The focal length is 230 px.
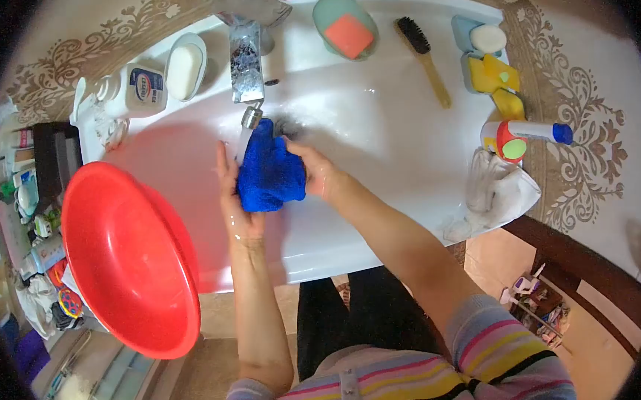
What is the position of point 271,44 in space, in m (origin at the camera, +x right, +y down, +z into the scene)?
(-0.082, -0.255, 0.304)

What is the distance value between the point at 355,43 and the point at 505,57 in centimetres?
35.4

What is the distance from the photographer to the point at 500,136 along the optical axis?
0.978 ft

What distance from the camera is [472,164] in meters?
0.372

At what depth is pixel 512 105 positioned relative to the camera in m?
0.278

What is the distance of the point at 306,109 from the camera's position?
1.599 feet

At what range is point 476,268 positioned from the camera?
57.26 inches

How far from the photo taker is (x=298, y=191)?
0.392 metres

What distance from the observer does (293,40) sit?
32.2 cm

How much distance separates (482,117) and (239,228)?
48.1 centimetres

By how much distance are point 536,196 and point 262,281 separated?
0.553 metres

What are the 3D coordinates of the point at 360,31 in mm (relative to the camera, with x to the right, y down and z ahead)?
(56, -249, 266)

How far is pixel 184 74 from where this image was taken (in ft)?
0.816

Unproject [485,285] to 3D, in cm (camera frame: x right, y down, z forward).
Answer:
(148.9, 77.1, 155.8)

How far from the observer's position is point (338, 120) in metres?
0.492
